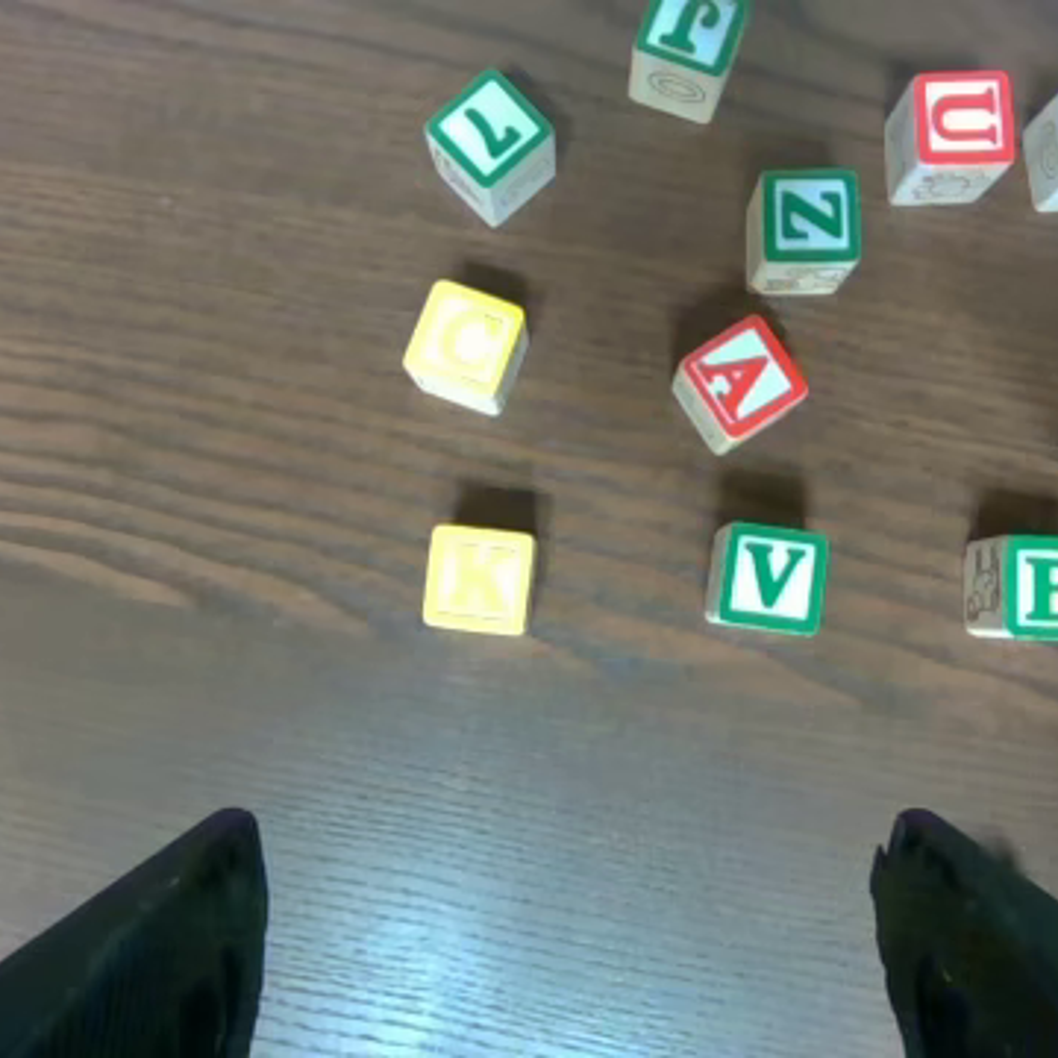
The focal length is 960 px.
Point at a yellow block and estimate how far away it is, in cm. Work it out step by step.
Pixel: (480, 568)
Endpoints: (426, 574), (529, 586)
Size in the image = √((529 − 426)² + (586 − 574)²) = 104 px
Actual size ≈ 3.0 cm
Distance = focal length × actual size ÷ size in the image = 960 × 3.0 ÷ 104 = 27.7 cm
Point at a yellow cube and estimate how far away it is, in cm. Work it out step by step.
Pixel: (468, 351)
Endpoints: (449, 398), (486, 295)
Size in the image = √((486 − 449)² + (398 − 295)²) = 109 px
Actual size ≈ 3.3 cm
Distance = focal length × actual size ÷ size in the image = 960 × 3.3 ÷ 109 = 29.1 cm
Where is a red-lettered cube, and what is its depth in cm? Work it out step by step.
Pixel: (742, 386)
Endpoints: (709, 342), (766, 428)
Size in the image = √((766 − 709)² + (428 − 342)²) = 103 px
Actual size ≈ 3.1 cm
Distance = focal length × actual size ÷ size in the image = 960 × 3.1 ÷ 103 = 28.9 cm
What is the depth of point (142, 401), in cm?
31.9
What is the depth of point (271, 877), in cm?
30.6
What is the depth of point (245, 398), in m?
0.319
